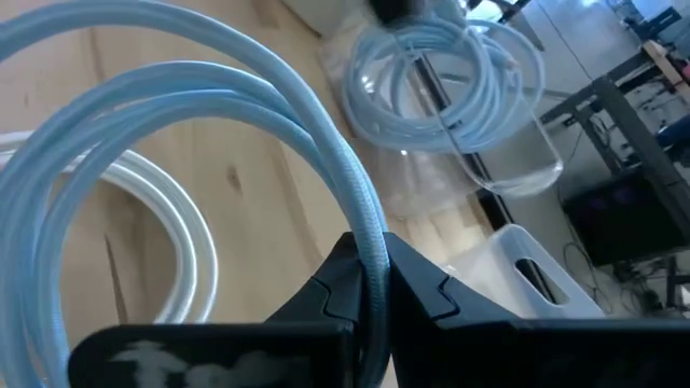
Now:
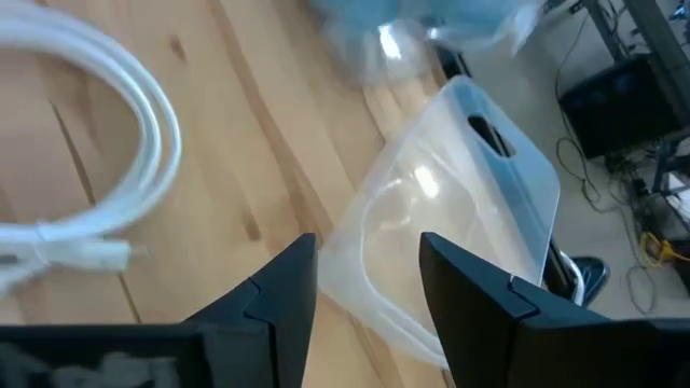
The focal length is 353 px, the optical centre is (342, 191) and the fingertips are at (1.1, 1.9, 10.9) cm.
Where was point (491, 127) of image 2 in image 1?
[538, 272]
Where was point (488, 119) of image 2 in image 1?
[537, 264]
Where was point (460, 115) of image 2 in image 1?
[506, 261]
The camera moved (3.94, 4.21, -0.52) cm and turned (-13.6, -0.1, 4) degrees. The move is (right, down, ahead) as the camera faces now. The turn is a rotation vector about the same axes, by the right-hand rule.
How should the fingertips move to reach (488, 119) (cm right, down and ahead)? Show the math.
Match in image 1: (537, 264)
Lens distortion: small
With the camera's turn undone = (537, 264) rotated by (13.6, 0.1, -4) degrees = (536, 166)
Disparity in x = 536 - 488 = 48 px
Pixels from centre = 536 - 342 = 194 px
Depth = (focal length * move right - pixels from centre * move ahead) / disparity = (353 * 3.94 - 194 * (-0.52)) / 48 = (1390.82 - (-100.88)) / 48 = 1491.7 / 48 = 31.1 cm
Right of the camera = (x - centre x) * depth / focal length = (488 - 342) * 31.1 / 353 = 12.9 cm
Down from the camera = (y - centre y) * depth / focal length = (119 - 191) * 31.1 / 353 = -6.3 cm
From the fingertips = (right, down, depth) - fingertips = (12.9, -6.3, 31.1) - (1.1, 1.9, 10.9) = (11.8, -8.2, 20.2) cm
Between the fingers? no
